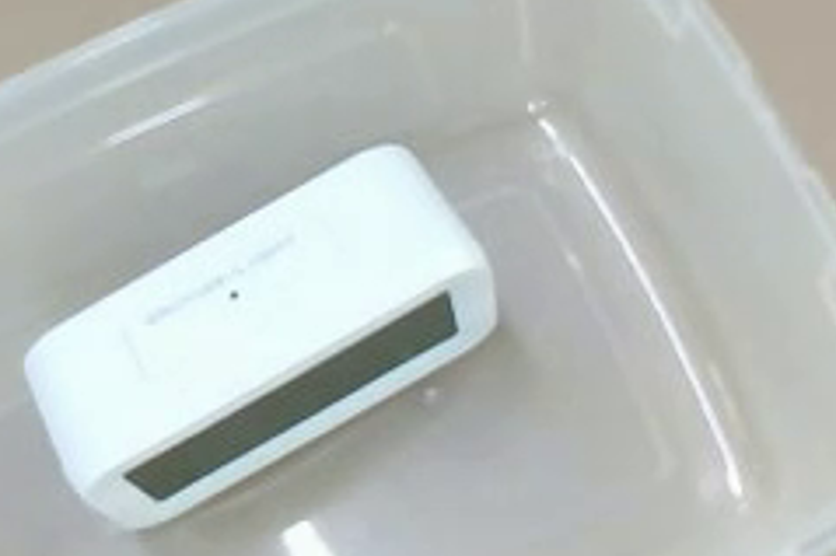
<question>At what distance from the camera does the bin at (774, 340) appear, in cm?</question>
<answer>Approx. 34.6cm</answer>
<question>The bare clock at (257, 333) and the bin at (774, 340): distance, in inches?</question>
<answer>Approx. 5.9in</answer>
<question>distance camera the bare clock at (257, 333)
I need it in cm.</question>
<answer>Approx. 35.1cm</answer>
